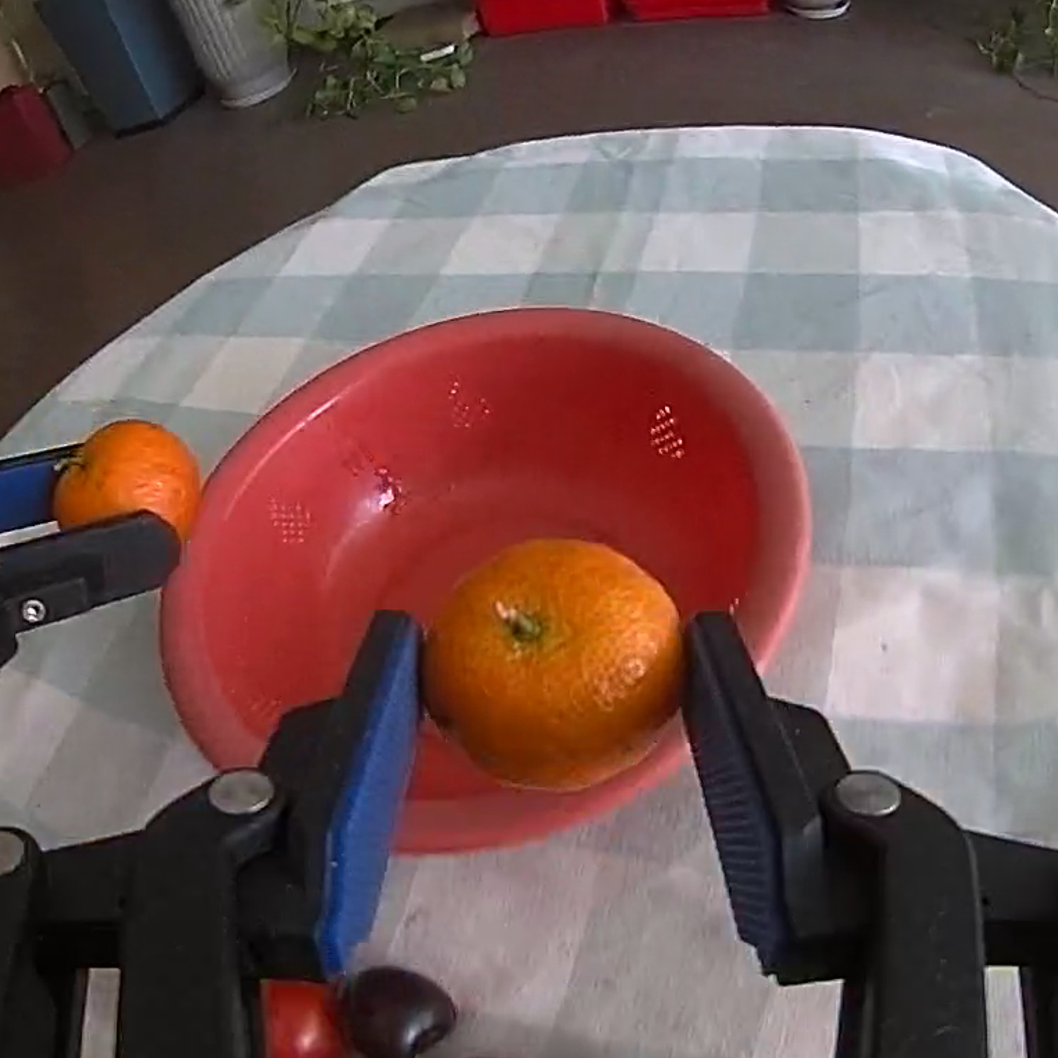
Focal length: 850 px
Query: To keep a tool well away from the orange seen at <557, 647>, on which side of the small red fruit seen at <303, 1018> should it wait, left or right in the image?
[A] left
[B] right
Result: [A] left
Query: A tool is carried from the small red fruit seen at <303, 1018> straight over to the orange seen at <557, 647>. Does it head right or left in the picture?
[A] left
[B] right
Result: [B] right
